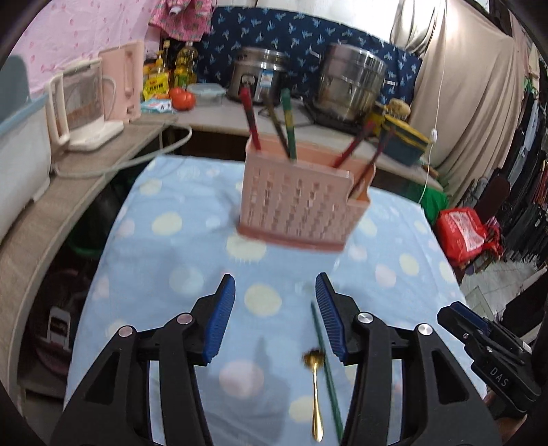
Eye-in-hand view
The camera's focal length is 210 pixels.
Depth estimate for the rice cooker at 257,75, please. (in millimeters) 686 millimeters, roughly.
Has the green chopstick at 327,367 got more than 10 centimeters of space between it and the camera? yes
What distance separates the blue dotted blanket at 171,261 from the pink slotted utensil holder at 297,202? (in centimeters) The distance is about 19.2 centimeters.
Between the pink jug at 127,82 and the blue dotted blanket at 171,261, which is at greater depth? The pink jug is further.
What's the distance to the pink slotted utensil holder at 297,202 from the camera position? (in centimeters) About 27.7 centimeters.
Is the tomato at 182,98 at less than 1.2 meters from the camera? yes
